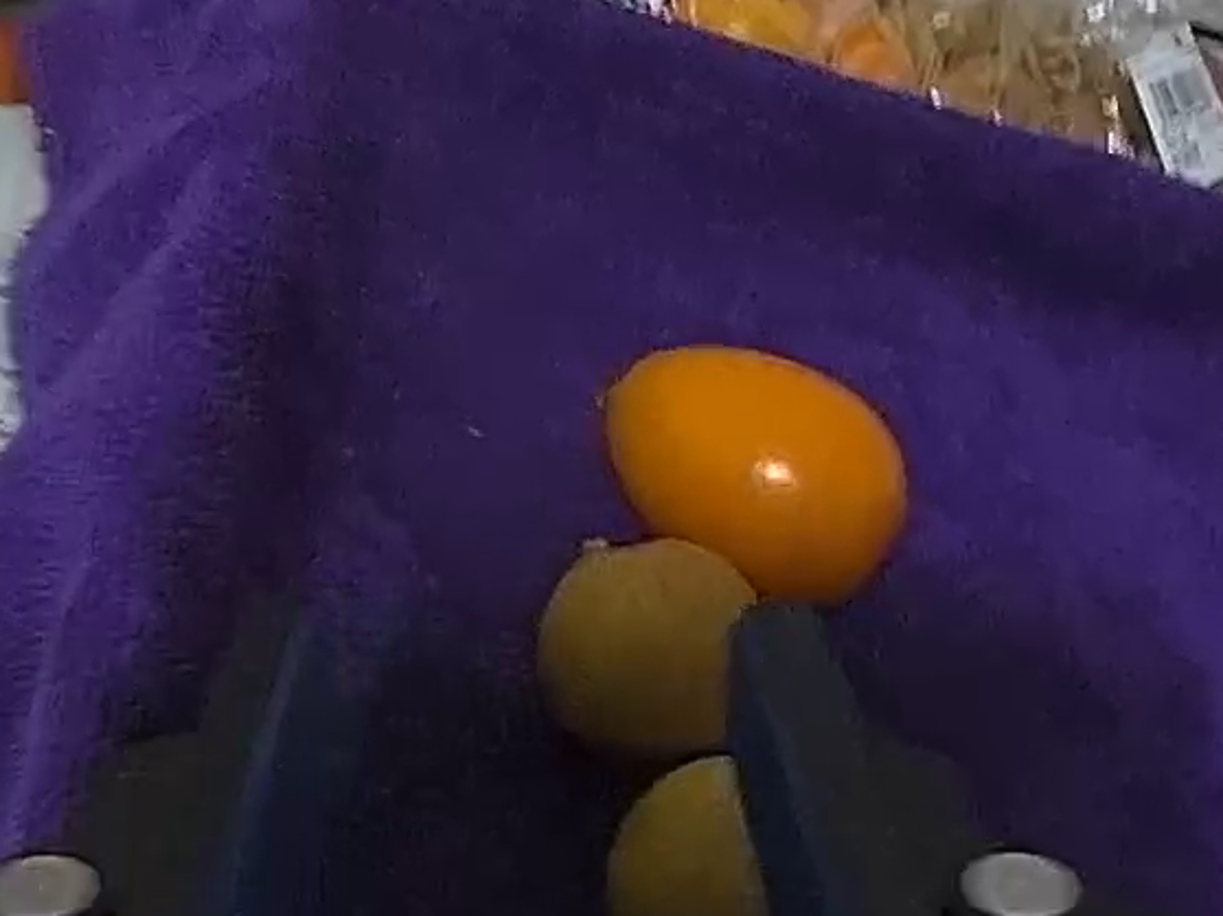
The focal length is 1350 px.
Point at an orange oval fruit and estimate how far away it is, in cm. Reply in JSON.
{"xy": [748, 454], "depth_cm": 16.7}
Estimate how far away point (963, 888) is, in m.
0.077
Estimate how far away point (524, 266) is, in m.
0.208
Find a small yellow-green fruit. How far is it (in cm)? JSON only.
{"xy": [638, 623], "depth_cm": 14.3}
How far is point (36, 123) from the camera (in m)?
0.213
